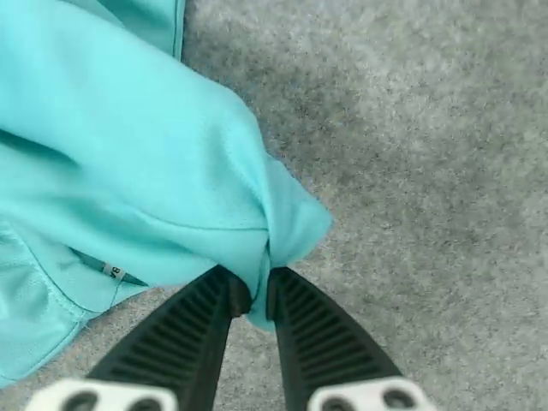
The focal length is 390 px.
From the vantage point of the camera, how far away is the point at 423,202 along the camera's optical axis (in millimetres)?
212

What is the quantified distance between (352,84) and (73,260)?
0.156 meters

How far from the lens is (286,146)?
0.644 ft

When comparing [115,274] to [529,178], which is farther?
[529,178]

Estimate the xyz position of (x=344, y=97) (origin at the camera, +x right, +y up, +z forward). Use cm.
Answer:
(3.1, 5.4, 19.3)

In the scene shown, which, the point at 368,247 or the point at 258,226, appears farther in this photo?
the point at 368,247

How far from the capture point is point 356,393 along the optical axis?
0.074 m

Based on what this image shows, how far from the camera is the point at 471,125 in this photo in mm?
203

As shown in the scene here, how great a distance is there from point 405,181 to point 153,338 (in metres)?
0.158

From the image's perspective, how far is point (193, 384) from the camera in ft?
0.262

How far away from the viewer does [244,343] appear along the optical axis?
0.225 meters

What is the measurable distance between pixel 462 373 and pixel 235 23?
0.802 feet

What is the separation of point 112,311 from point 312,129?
0.145 m

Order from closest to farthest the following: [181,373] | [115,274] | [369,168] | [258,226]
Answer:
[181,373]
[258,226]
[115,274]
[369,168]

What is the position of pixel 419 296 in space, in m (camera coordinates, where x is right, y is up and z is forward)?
(0.081, -0.053, 0.227)

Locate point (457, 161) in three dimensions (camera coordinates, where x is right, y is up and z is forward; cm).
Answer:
(9.4, 2.4, 20.8)

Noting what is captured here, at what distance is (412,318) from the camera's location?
0.231m

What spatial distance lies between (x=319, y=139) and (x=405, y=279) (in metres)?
0.096

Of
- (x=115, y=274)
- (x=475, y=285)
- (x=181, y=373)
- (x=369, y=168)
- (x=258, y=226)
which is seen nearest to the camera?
(x=181, y=373)

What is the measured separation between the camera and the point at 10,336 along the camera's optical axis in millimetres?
173

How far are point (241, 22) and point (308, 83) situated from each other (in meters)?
0.041

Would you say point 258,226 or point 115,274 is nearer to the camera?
point 258,226

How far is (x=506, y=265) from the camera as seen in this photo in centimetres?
22.8
